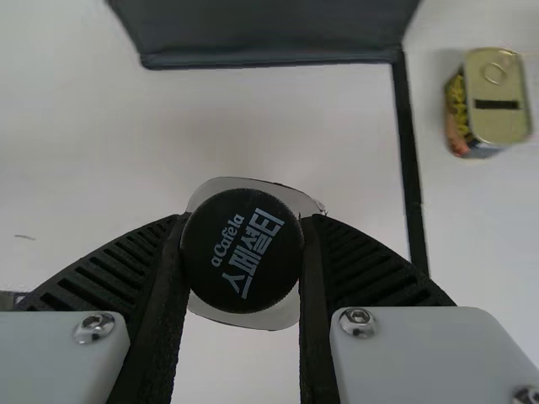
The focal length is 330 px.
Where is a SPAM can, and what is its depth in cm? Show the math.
Pixel: (487, 115)
Edges: (477, 48), (492, 155)
Size in the image = √((492 - 477)² + (155 - 48)²) = 108 px
Physical size ≈ 10.6 cm
Depth = focal length · physical size / size in the image = 330 · 10.6 / 108 = 32.4 cm
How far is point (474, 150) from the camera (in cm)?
32.3
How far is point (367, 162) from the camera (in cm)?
35.1
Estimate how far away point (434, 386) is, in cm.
5.3
